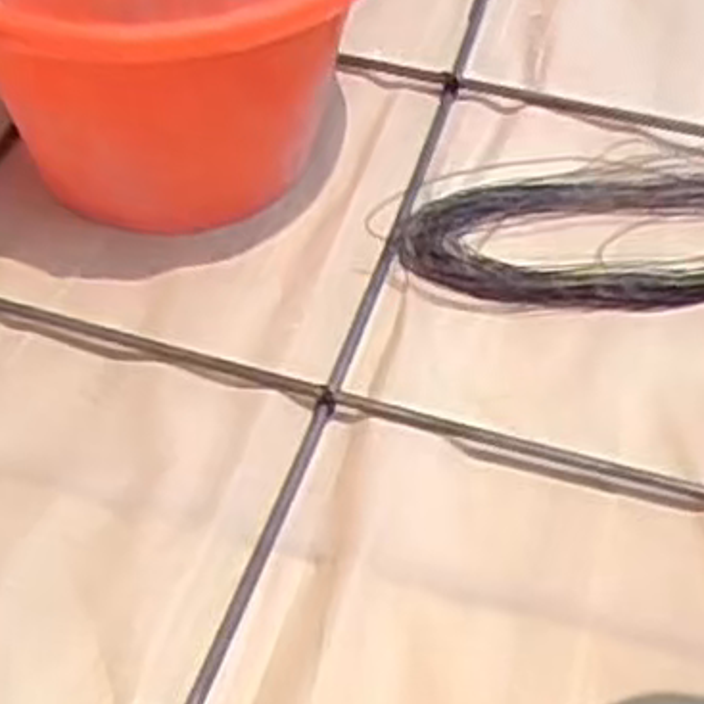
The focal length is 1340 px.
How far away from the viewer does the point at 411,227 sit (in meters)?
0.702

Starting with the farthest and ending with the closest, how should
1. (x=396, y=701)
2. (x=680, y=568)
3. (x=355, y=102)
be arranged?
(x=355, y=102) > (x=680, y=568) > (x=396, y=701)

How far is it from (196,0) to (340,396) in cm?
26.7

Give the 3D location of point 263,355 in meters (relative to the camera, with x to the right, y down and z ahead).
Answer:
(-0.042, 0.002, 0.642)

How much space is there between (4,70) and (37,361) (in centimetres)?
13.7

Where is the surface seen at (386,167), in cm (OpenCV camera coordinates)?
(2.0, -10.4, 76.4)

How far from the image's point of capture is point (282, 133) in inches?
29.49

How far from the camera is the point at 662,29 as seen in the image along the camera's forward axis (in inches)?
34.95

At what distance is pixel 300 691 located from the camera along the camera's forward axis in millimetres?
543

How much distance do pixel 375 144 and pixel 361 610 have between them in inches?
12.16

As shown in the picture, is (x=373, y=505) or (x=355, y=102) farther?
(x=355, y=102)

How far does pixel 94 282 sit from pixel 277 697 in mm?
239

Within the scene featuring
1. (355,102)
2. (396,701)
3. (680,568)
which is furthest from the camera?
(355,102)

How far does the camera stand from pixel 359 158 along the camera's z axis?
30.54 inches

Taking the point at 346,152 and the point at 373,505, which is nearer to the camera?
the point at 373,505

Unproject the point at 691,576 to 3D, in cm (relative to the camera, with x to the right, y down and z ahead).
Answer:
(15.3, 10.1, 59.9)

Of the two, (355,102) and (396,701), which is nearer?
(396,701)

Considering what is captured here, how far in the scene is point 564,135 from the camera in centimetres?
76.1

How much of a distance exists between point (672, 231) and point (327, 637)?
316mm

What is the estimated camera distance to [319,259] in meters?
0.711

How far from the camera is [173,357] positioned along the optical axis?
641mm

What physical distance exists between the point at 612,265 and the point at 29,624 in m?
0.344

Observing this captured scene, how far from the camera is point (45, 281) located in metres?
0.669
